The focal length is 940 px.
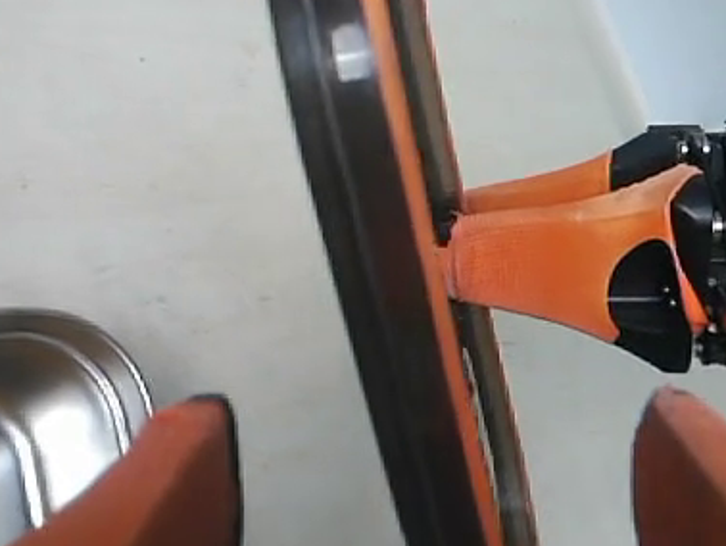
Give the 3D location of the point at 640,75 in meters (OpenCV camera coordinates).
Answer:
(0.285, -0.202, 0.947)

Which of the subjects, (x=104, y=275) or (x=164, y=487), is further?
(x=104, y=275)

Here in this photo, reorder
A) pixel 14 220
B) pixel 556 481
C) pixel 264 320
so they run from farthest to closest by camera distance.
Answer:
pixel 556 481 > pixel 264 320 > pixel 14 220

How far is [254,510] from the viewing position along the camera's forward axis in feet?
1.405

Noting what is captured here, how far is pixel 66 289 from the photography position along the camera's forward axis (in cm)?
40.1

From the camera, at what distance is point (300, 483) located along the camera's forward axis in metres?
0.452

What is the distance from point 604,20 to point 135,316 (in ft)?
2.258

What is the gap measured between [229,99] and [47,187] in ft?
0.431

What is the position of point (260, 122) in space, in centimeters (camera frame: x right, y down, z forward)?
(-5.7, -8.4, 52.4)

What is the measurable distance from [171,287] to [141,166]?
61 millimetres

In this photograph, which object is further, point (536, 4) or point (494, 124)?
point (536, 4)

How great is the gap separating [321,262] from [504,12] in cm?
38.7

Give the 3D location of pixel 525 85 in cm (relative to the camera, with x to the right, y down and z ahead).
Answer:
(13.6, -15.7, 77.9)

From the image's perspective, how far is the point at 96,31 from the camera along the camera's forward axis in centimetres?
46.3

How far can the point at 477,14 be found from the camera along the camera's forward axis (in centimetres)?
76.4

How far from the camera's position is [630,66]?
0.940 meters

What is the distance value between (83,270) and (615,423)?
41.3 cm

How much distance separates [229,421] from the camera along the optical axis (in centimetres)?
11.5

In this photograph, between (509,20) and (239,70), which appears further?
(509,20)

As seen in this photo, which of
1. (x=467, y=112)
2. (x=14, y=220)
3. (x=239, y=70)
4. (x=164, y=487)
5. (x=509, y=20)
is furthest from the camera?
(x=509, y=20)

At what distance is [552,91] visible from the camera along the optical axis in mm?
813

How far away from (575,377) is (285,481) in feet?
0.923

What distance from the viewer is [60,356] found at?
0.338 m
